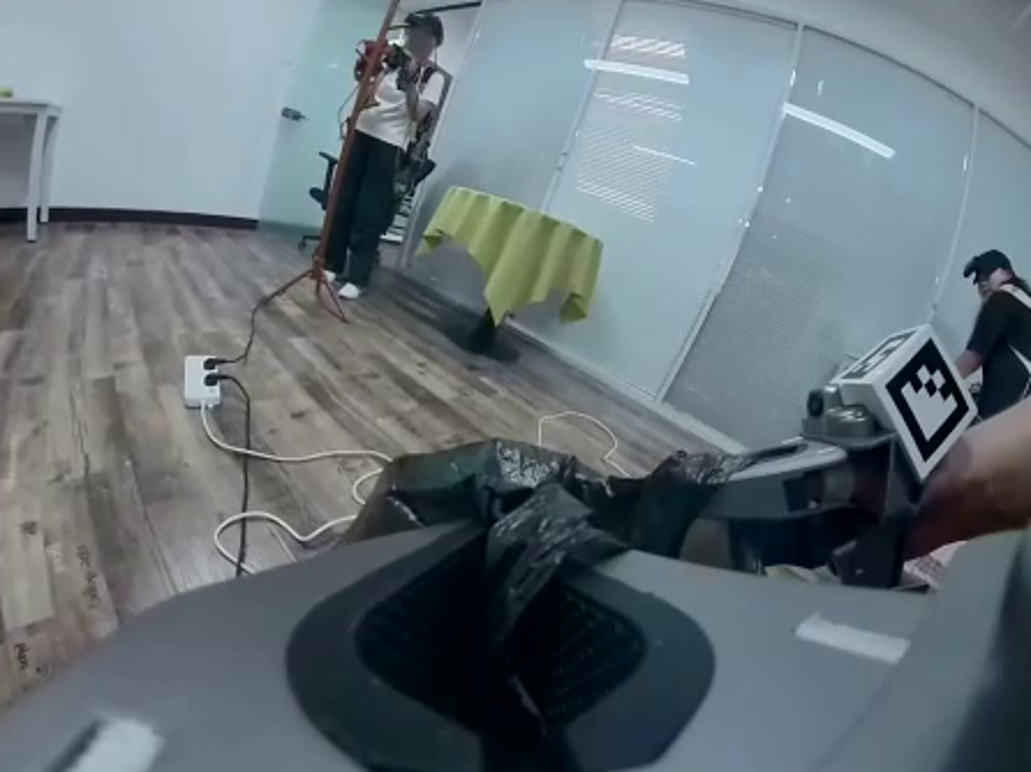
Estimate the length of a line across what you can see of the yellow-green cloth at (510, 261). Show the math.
Actual size ≈ 45.9 cm
Edges: (490, 313), (532, 208)
Apparent size = √((532 - 490)² + (313 - 208)²) = 113 px
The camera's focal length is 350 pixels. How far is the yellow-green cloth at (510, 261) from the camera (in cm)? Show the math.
Depth = focal length · actual size / apparent size = 350 · 45.9 / 113 = 142.2 cm
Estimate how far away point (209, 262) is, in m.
1.637
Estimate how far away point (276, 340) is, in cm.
118.8
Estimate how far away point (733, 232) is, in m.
1.531
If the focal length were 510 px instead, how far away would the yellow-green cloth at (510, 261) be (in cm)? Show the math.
Depth = focal length · actual size / apparent size = 510 · 45.9 / 113 = 207.2 cm
